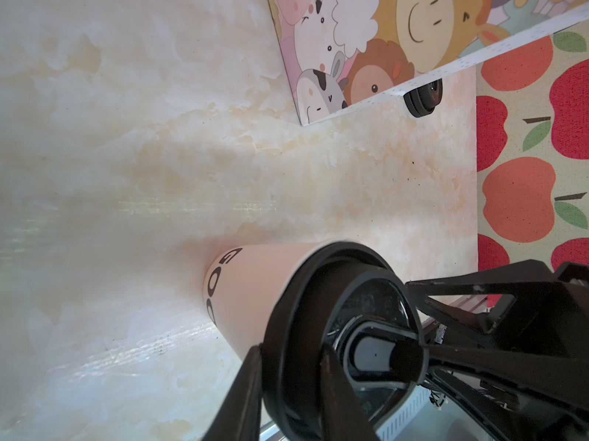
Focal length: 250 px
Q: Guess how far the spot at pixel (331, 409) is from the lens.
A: 6.5cm
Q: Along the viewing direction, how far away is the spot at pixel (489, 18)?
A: 13.0cm
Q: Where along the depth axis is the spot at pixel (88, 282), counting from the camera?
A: 14.7cm
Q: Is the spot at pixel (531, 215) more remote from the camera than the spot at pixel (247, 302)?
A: yes
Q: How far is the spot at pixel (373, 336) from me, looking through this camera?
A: 11.2cm
